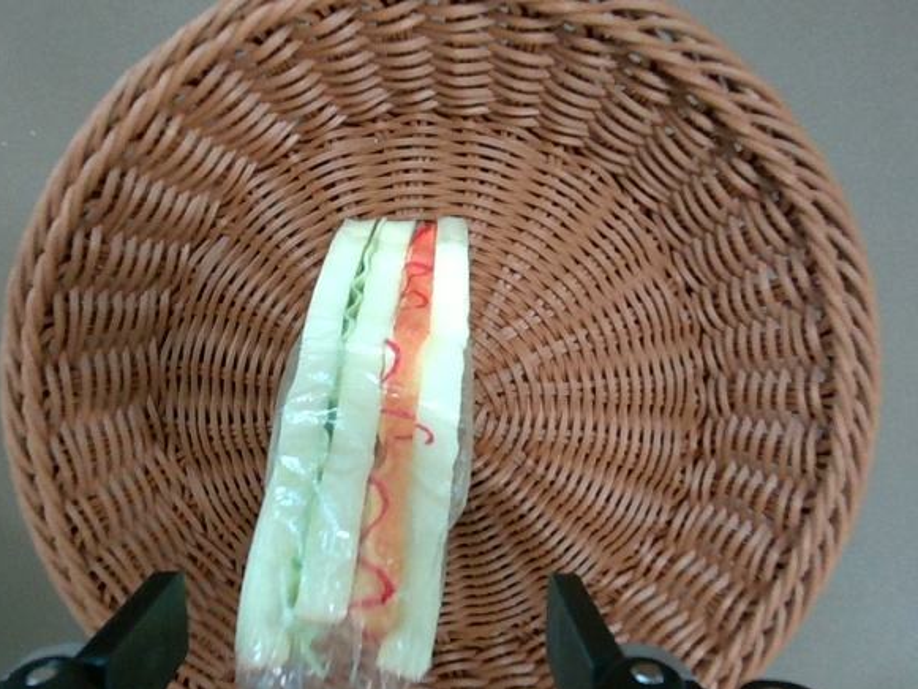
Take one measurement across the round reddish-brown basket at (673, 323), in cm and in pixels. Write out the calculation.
Real span ≈ 28.9 cm
Opposite edges: (3, 378), (876, 378)
Span in pixels = 876 - 3 = 873 px
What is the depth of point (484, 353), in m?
0.24
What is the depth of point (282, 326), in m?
0.24
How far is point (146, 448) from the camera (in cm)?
24.4
